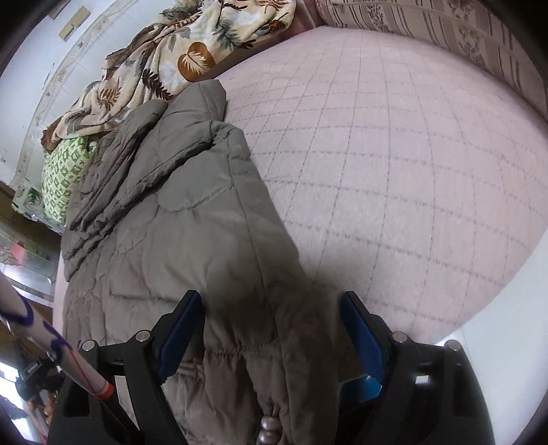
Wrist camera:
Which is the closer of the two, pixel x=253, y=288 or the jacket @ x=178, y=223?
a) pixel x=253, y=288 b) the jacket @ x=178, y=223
a
